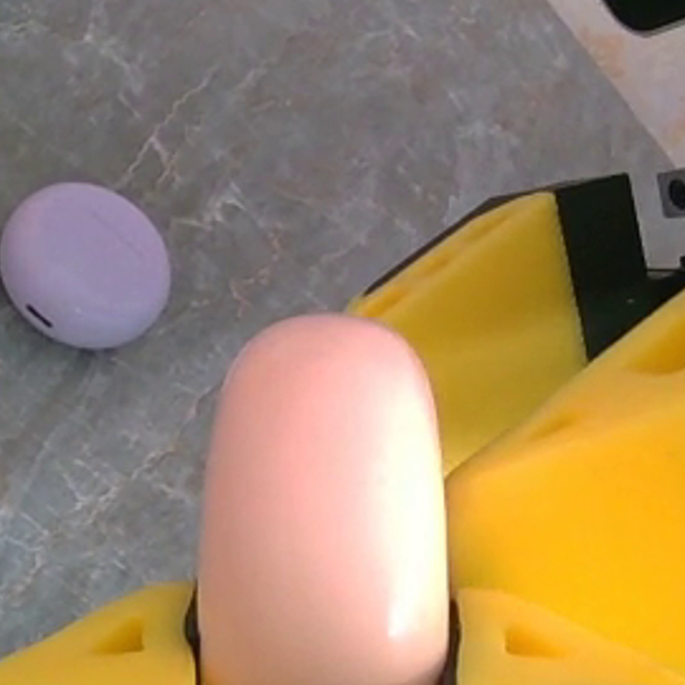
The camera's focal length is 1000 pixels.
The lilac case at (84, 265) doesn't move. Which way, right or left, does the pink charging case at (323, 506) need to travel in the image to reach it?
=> left
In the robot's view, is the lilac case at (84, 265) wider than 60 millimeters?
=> No
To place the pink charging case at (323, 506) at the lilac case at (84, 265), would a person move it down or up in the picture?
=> up
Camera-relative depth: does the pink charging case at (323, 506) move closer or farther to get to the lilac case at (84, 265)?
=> farther
